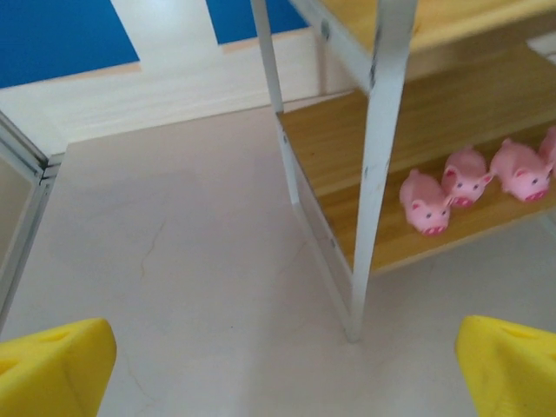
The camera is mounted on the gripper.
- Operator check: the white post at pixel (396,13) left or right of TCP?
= right
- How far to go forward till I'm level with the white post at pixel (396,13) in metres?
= 0.041
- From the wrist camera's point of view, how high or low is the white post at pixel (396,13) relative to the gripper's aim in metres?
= 0.080 up
